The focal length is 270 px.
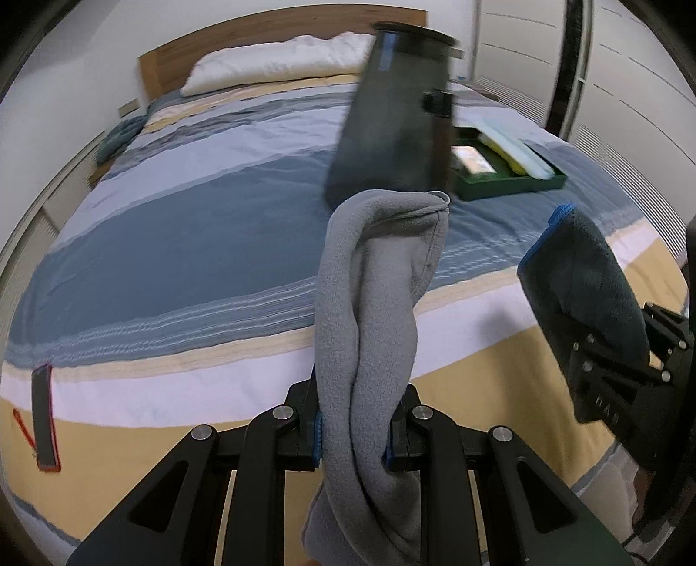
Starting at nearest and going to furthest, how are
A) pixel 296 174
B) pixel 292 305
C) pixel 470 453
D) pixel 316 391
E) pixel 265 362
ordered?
1. pixel 470 453
2. pixel 316 391
3. pixel 265 362
4. pixel 292 305
5. pixel 296 174

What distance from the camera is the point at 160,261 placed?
0.947ft

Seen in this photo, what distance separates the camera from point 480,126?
45.4 centimetres

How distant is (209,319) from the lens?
0.238 metres

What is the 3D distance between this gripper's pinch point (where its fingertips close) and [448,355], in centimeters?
12.0

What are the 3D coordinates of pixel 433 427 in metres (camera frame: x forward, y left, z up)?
(0.070, -0.026, -0.040)

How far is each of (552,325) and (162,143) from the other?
1.041 metres

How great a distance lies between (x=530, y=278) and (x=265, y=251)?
0.851ft

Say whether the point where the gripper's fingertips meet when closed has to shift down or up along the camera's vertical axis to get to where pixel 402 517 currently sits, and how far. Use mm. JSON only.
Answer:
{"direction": "down", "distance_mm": 47}

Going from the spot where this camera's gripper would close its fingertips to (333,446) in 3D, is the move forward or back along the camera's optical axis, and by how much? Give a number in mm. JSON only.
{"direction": "back", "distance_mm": 53}

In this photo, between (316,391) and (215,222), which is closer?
(316,391)

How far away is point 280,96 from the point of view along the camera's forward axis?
2.589 ft

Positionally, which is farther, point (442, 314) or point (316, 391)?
point (442, 314)

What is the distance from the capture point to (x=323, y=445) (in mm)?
78

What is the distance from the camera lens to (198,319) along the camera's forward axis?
23.8 cm

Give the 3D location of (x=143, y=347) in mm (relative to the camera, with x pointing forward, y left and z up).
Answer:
(218, 216, -56)

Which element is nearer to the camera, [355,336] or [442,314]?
[355,336]

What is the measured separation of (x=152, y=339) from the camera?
22.4cm

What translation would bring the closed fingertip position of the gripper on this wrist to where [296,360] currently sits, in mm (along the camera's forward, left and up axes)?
(85, 42, -20)

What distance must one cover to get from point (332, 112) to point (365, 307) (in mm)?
685

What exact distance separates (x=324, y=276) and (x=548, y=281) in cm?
14.1

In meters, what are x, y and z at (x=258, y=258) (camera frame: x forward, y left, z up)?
(0.282, 0.099, 0.040)

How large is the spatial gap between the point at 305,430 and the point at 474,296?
0.224m

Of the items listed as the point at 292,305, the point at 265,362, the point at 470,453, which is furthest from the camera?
the point at 292,305

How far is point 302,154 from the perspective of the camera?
16.79 inches

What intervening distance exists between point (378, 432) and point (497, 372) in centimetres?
17.7

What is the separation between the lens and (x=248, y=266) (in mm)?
276
